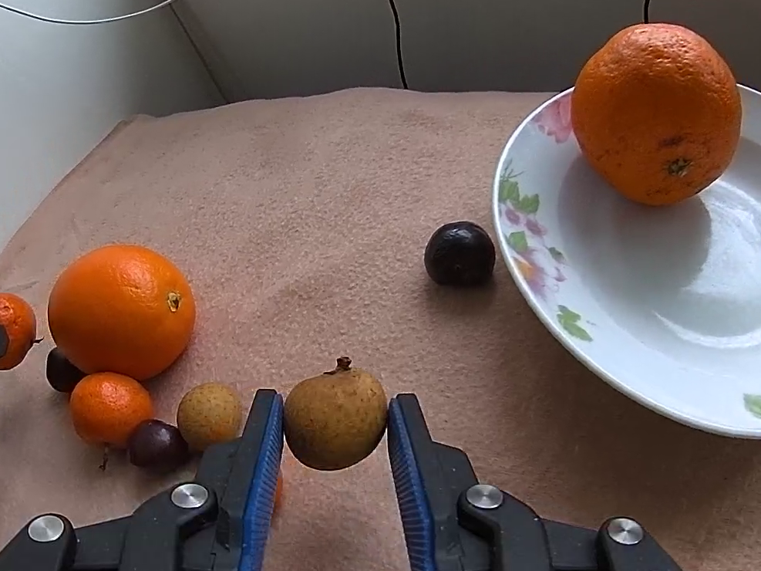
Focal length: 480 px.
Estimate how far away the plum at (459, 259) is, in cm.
18.6
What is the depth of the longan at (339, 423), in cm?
12.4
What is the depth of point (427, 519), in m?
0.076
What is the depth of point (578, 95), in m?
0.152
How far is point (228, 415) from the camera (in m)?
0.170
